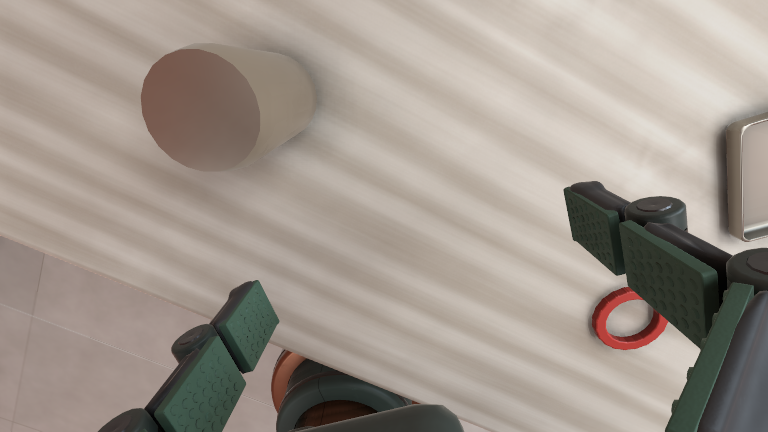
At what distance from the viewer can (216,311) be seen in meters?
0.440

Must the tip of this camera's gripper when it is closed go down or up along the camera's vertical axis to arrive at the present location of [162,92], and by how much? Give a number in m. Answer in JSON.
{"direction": "up", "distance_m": 0.088}

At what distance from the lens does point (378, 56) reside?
340mm

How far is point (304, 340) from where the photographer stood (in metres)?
0.452

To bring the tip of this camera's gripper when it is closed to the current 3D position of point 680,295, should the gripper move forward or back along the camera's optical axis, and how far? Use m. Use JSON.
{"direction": "back", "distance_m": 0.074}

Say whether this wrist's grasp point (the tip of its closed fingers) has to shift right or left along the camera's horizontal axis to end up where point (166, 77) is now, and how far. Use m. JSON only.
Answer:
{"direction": "left", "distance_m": 0.131}

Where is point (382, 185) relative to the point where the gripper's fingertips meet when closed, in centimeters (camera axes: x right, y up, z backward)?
(-1.3, 5.0, -21.1)

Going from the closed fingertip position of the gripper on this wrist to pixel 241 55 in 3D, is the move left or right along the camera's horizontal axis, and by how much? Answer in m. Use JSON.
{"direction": "left", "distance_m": 0.094}

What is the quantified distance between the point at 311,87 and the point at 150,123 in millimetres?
149

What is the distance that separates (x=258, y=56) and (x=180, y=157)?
0.273ft

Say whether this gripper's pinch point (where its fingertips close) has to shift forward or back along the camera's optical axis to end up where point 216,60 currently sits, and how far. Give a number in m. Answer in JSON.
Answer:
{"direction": "forward", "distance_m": 0.036}

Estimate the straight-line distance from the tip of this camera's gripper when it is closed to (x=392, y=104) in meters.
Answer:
0.221

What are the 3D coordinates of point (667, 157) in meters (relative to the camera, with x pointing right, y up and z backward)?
(0.270, 0.056, -0.365)

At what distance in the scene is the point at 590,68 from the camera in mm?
339

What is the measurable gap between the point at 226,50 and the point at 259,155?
0.201 feet

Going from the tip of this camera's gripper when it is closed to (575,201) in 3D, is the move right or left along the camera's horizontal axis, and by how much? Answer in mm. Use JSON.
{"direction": "right", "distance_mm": 62}

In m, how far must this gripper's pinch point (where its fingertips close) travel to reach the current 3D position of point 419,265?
0.245

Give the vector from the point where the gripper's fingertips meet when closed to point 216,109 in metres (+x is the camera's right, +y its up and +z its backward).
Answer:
(-0.105, 0.079, -0.043)

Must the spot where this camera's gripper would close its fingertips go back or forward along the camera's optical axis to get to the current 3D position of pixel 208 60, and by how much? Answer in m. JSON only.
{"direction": "forward", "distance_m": 0.036}

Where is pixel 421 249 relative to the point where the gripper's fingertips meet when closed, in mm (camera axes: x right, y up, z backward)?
(28, -16, -235)
